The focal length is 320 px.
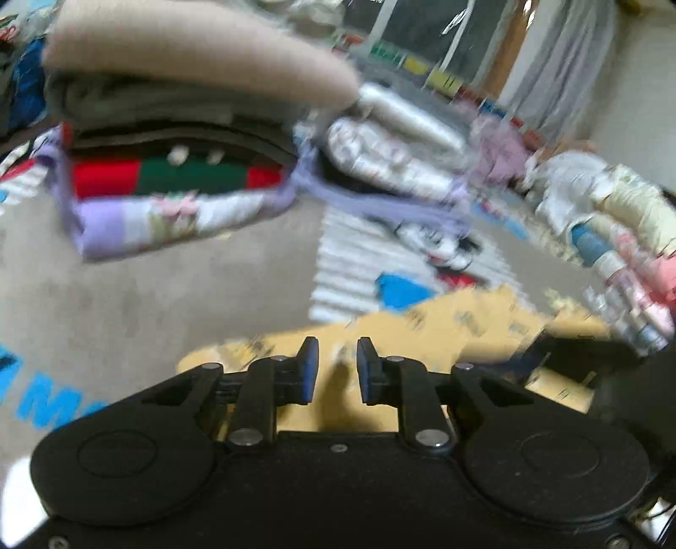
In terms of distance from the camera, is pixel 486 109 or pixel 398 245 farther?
pixel 486 109

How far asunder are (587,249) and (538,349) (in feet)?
3.24

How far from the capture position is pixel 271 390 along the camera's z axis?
0.257 feet

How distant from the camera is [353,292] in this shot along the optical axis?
0.26 metres

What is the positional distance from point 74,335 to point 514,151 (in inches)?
66.33

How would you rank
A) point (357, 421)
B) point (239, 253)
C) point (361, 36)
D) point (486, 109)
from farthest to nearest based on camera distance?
point (486, 109) > point (361, 36) > point (239, 253) > point (357, 421)

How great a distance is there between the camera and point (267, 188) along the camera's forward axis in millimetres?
284

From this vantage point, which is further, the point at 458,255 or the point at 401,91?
the point at 458,255

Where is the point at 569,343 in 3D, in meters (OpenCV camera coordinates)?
(0.143, 0.044, 0.155)

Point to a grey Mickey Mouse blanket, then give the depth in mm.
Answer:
[177, 287], 189 mm

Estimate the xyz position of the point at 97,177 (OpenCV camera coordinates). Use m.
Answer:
(-0.158, -0.062, 0.154)

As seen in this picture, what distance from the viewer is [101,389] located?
0.11 m

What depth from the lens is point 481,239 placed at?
509mm

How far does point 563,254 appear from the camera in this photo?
76.0 centimetres

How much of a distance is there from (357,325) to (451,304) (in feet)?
0.39

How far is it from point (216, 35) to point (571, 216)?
123.0 cm

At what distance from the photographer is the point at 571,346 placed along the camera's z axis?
6.06 inches

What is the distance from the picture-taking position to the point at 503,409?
6.3 centimetres
